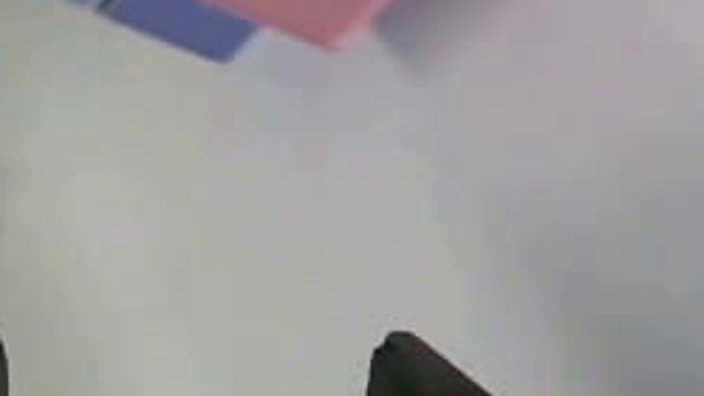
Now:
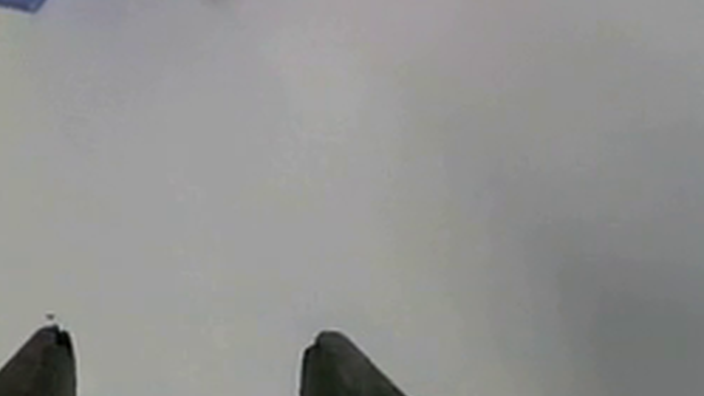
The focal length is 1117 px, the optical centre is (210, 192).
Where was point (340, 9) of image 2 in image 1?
[544, 97]
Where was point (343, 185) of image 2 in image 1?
[532, 267]
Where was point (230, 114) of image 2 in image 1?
[419, 185]
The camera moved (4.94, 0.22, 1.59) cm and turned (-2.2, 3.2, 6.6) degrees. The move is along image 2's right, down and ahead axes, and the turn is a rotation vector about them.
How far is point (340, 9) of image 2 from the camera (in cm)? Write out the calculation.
Same point in image 1: (544, 97)
Lens distortion: small
Without the rotation = (544, 97) rotated by (2.2, -3.2, -6.6) degrees = (463, 22)
Shift in x = 463 − 340 = 123 px
Pixels from centre = 463 − 210 = 253 px
Depth = (focal length × move right − pixels from centre × move ahead) ÷ shift = (1117 × 4.94 − 253 × 1.59) ÷ 123 = (5517.98 − 402.27) ÷ 123 = 5115.71 ÷ 123 = 41.6 cm
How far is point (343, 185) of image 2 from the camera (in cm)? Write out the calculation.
Same point in image 1: (532, 267)
Lens distortion: small
Without the rotation = (532, 267) rotated by (2.2, -3.2, -6.6) degrees = (469, 190)
Shift in x = 469 − 343 = 126 px
Pixels from centre = 469 − 210 = 259 px
Depth = (focal length × move right − pixels from centre × move ahead) ÷ shift = (1117 × 4.94 − 259 × 1.59) ÷ 126 = (5517.98 − 411.81) ÷ 126 = 5106.17 ÷ 126 = 40.5 cm
